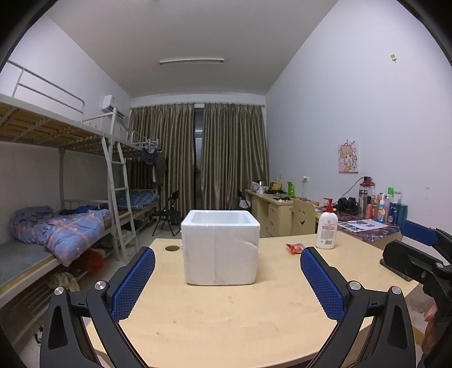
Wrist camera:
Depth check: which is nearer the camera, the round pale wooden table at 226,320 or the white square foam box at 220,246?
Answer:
the round pale wooden table
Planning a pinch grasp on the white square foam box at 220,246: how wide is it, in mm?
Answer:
175 mm
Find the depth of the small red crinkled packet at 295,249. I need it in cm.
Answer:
55.8 cm
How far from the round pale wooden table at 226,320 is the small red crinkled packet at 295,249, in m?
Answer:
0.376 m
